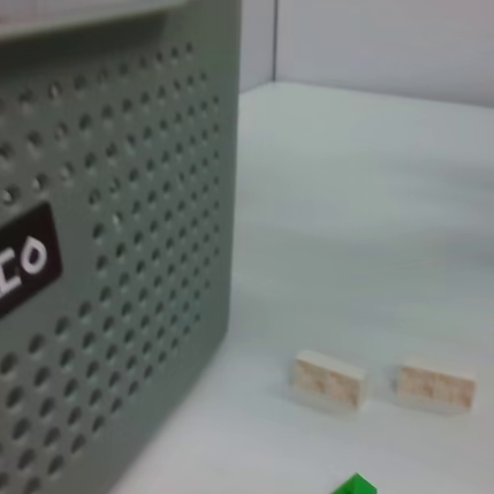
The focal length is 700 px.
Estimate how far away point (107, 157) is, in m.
0.20
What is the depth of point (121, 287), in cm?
22.0
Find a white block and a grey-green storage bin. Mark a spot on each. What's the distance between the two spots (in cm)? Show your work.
White block: pixel (323, 377), depth ≈ 29.9 cm
Grey-green storage bin: pixel (71, 138), depth ≈ 18.1 cm
Gap in the image plane ≈ 10.7 cm
Depth gap = 29.9 - 18.1 = 11.8 cm
Distance = sqrt(gap in the image plane^2 + depth gap^2) = sqrt(10.7^2 + 11.8^2) = 15.9 cm
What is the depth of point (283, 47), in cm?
83.8
